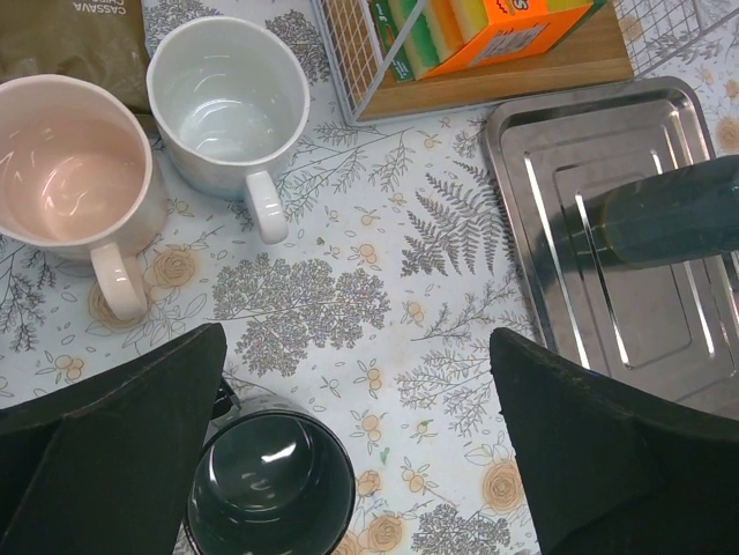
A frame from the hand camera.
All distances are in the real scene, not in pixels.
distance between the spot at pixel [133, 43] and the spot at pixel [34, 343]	21 cm
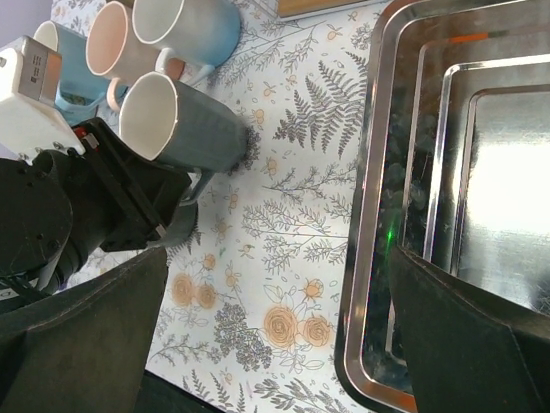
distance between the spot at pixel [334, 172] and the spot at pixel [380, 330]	14 cm
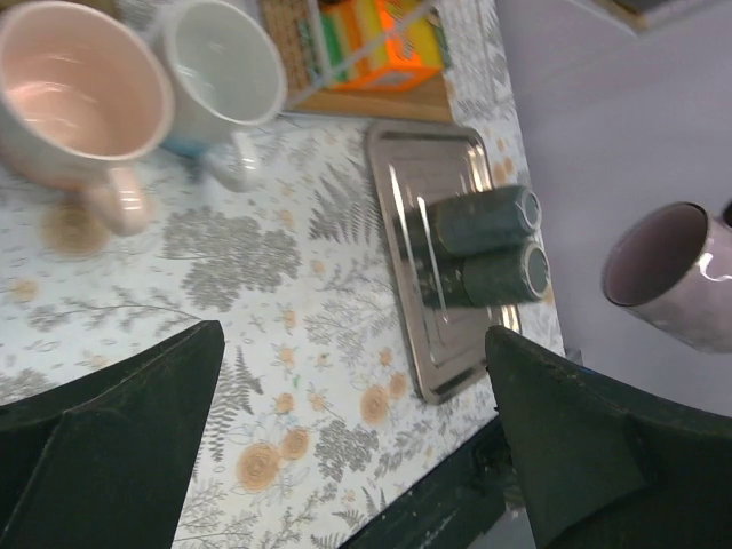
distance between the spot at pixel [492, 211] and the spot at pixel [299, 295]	26 cm
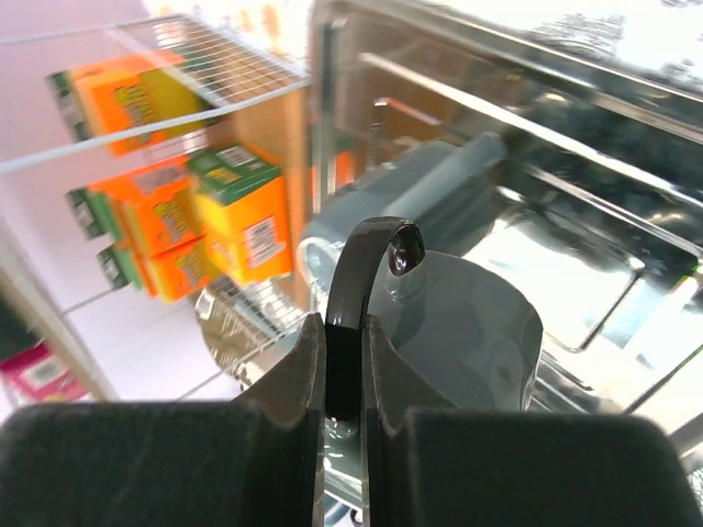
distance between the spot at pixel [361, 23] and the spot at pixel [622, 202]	19 cm
